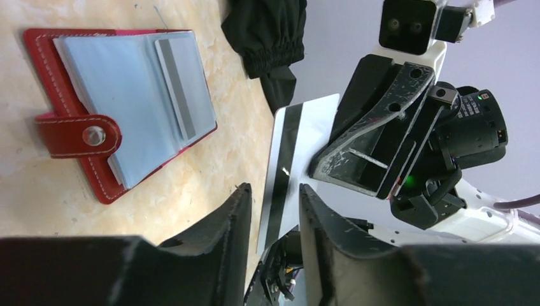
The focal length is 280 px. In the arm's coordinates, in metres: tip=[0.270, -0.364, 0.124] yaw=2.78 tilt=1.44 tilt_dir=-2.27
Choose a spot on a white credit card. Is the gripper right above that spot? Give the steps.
White credit card: pixel (299, 159)
Going straight down, the gripper lands at: (274, 188)
Offset right in the image ≈ -0.004 m
Offset up in the image ≈ 0.013 m
Image right, in the arm's axes = (cos(yaw), sin(yaw)) = (cos(2.78), sin(2.78)) = (-0.935, 0.354)
Image up, in the arm's axes = (-sin(yaw), cos(yaw)) = (-0.354, -0.935)
Move = offset right · image right + offset up · image up = -0.004 · (-0.935, 0.354) + 0.013 · (-0.354, -0.935) = (-0.001, -0.014) m
New position = tip + move = (0.270, -0.364) + (-0.001, -0.014) = (0.269, -0.378) m
Length of the move = √((-0.001)² + (-0.014)²) = 0.014 m
Lined up (within 0.02 m)? 0.014 < 0.02, so yes
